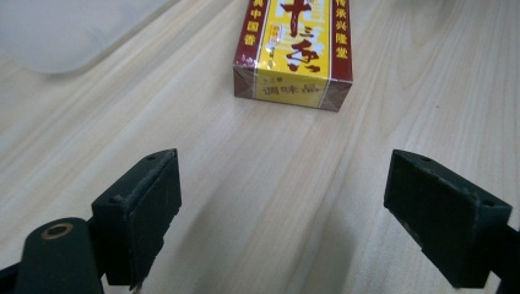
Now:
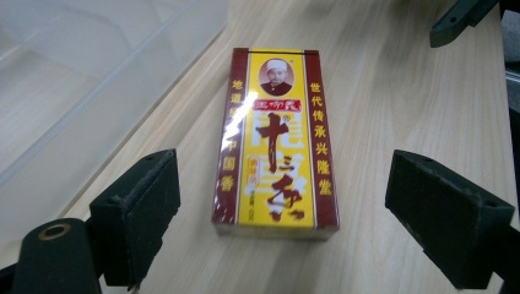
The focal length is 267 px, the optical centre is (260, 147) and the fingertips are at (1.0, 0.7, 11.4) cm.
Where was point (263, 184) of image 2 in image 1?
[283, 44]
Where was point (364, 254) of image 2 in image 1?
[372, 126]
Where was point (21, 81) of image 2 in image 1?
out of view
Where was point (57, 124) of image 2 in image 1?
out of view
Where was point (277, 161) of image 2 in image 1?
[298, 29]
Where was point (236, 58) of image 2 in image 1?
out of view
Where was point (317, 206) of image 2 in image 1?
[332, 64]
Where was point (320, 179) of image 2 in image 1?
[338, 46]
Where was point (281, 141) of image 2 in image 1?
[303, 16]
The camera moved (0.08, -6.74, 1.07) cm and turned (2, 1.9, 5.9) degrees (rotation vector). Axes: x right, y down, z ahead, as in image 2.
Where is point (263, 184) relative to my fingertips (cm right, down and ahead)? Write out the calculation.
In image 1: (283, 44)
Lens distortion: small
Corrected for the turn = (283, 44) rotated by (-2, -1.9, -5.9) degrees = (264, 53)
Disparity in y = 53 − 184 = -131 px
Pixels from centre = 53 − 147 = -94 px
Depth = (focal length × move down − pixels from centre × move ahead) / disparity = (267 × (-6.74) − (-94) × 1.07) / (-131) = (-1799.58 − (-100.58)) / (-131) = -1699 / (-131) = 13.0 cm
Right of the camera = (x − centre x) × depth / focal length = (263 − 260) × 13.0 / 267 = 0.1 cm
Down from the camera = (y − centre y) × depth / focal length = (184 − 147) × 13.0 / 267 = 1.8 cm
From the fingertips = (right, down, depth) − fingertips = (0.1, 1.8, 13.0) − (1.0, 0.7, 11.4) = (-0.9, 1.1, 1.6) cm
Between the fingers? maybe
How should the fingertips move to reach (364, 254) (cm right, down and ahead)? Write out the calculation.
In image 1: (372, 126)
Lens distortion: small
Corrected for the turn = (372, 126) rotated by (-2, -1.9, -5.9) degrees = (359, 125)
Disparity in y = 125 − 254 = -129 px
Pixels from centre = 125 − 147 = -22 px
Depth = (focal length × move down − pixels from centre × move ahead) / disparity = (267 × (-6.74) − (-22) × 1.07) / (-129) = (-1799.58 − (-23.54)) / (-129) = -1776.04 / (-129) = 13.8 cm
Right of the camera = (x − centre x) × depth / focal length = (364 − 260) × 13.8 / 267 = 5.4 cm
Down from the camera = (y − centre y) × depth / focal length = (254 − 147) × 13.8 / 267 = 5.5 cm
From the fingertips = (right, down, depth) − fingertips = (5.4, 5.5, 13.8) − (1.0, 0.7, 11.4) = (4.4, 4.8, 2.4) cm
Between the fingers? no
